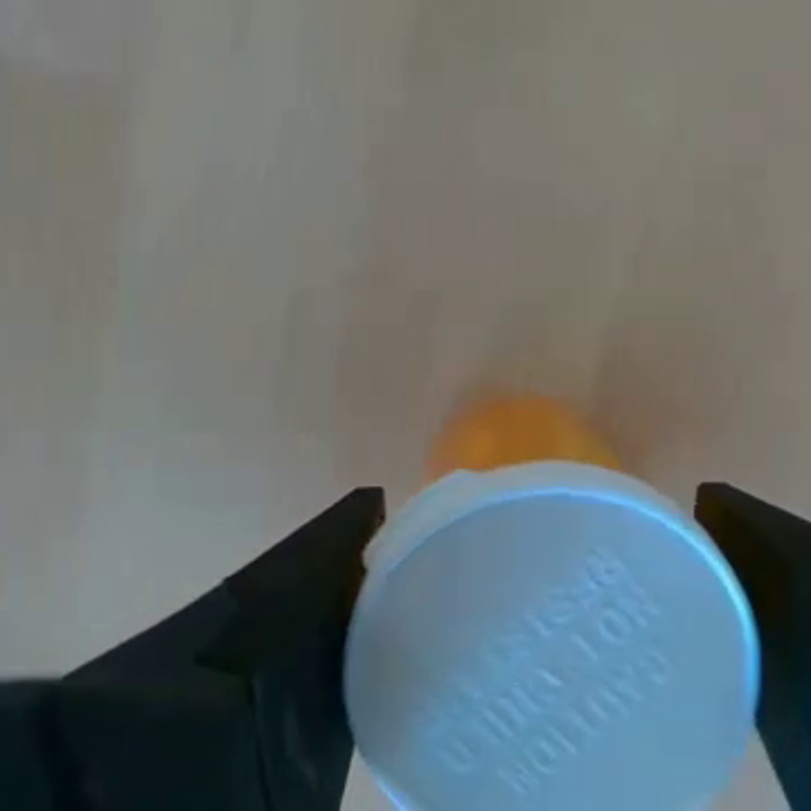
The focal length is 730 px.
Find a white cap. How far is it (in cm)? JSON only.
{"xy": [550, 674], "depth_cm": 7.8}
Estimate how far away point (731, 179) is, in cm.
13.2
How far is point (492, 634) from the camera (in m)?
0.078
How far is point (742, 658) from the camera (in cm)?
7.8
